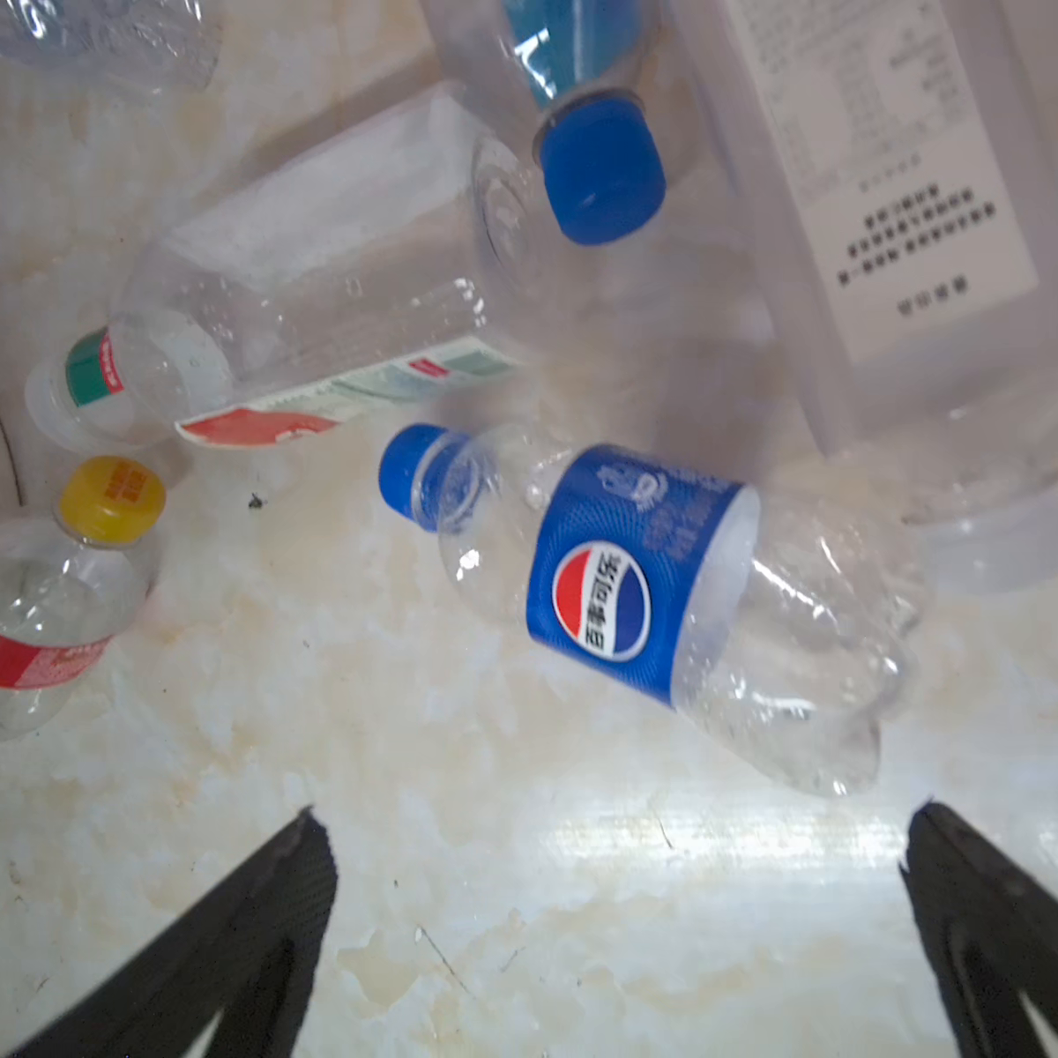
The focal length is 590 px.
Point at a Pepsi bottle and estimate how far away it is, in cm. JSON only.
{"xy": [726, 597], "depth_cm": 12.9}
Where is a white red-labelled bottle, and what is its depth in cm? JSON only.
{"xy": [39, 592], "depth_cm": 23.1}
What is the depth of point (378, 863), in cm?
24.7
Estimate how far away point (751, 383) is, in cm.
17.9
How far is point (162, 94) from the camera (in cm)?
24.7
